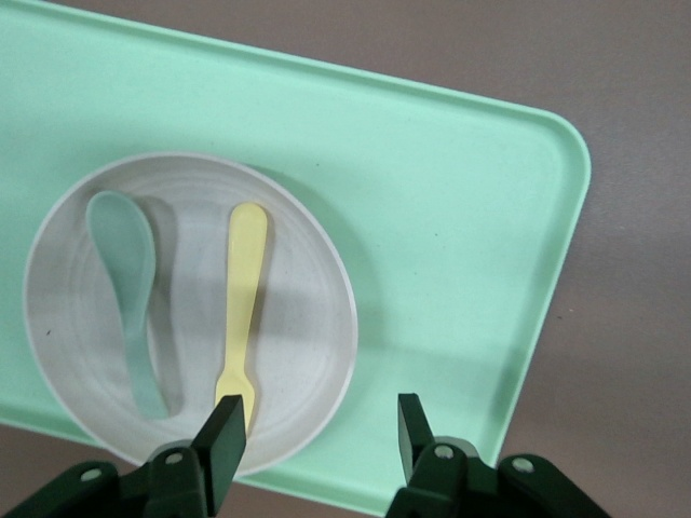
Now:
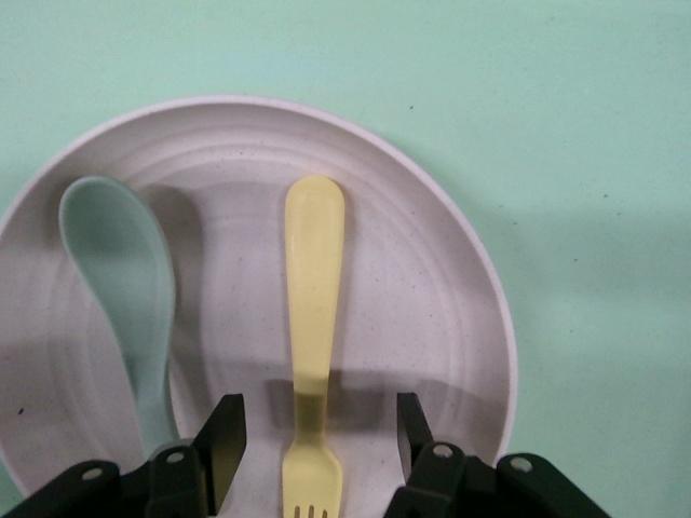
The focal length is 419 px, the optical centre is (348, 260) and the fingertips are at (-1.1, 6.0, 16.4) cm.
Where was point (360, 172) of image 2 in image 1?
[278, 204]
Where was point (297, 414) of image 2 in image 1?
[227, 354]
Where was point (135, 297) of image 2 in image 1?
[129, 267]
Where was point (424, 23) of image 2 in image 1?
[329, 112]
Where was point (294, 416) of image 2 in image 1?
[225, 354]
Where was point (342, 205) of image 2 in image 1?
[266, 224]
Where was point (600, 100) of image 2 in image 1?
[436, 174]
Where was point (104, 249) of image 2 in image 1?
[113, 237]
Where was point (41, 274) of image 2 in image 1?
[68, 246]
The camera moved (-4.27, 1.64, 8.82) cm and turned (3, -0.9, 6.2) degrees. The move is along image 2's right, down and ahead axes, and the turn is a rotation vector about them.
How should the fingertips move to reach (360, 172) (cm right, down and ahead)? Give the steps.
Match in image 1: (278, 204)
Lens distortion: small
With the camera's turn undone = (278, 204) rotated by (-3, 0.9, -6.2) degrees = (281, 234)
Shift in x = 281 - 360 = -79 px
Pixels from centre = 281 - 348 = -67 px
Depth = (focal length * move right - pixels from centre * move ahead) / shift = (419 * (-4.27) - (-67) * 8.82) / (-79) = (-1789.13 - (-590.94)) / (-79) = -1198.19 / (-79) = 15.2 cm
Right of the camera = (x - centre x) * depth / focal length = (360 - 348) * 15.2 / 419 = 0.4 cm
Down from the camera = (y - centre y) * depth / focal length = (172 - 260) * 15.2 / 419 = -3.2 cm
From the fingertips = (right, down, depth) - fingertips = (0.4, -3.2, 15.2) - (-1.1, 6.0, 16.4) = (1.5, -9.2, -1.2) cm
Is that point where the fingertips would close? no
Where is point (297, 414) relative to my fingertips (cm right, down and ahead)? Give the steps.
Match in image 1: (227, 354)
Lens distortion: small
With the camera's turn undone = (227, 354) rotated by (-3, 0.9, -6.2) degrees = (245, 389)
Shift in x = 245 - 297 = -52 px
Pixels from centre = 245 - 348 = -103 px
Depth = (focal length * move right - pixels from centre * move ahead) / shift = (419 * (-4.27) - (-103) * 8.82) / (-52) = (-1789.13 - (-908.46)) / (-52) = -880.67 / (-52) = 16.9 cm
Right of the camera = (x - centre x) * depth / focal length = (297 - 348) * 16.9 / 419 = -2.1 cm
Down from the camera = (y - centre y) * depth / focal length = (414 - 260) * 16.9 / 419 = 6.2 cm
From the fingertips = (right, down, depth) - fingertips = (-2.1, 6.2, 16.9) - (-1.1, 6.0, 16.4) = (-1.0, 0.2, 0.5) cm
Is that point where the fingertips would close? maybe
